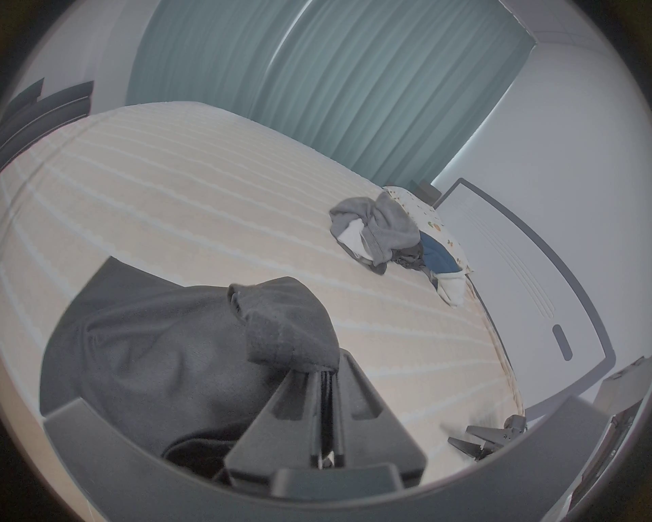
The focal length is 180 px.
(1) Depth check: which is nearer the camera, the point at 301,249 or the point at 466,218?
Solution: the point at 301,249
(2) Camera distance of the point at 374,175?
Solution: 145.7 centimeters
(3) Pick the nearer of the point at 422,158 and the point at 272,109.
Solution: the point at 272,109
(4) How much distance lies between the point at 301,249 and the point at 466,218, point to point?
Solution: 117.0 centimeters
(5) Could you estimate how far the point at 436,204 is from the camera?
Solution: 124.2 centimeters
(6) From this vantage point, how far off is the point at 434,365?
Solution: 29.6 centimeters
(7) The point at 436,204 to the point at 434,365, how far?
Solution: 134.8 centimeters
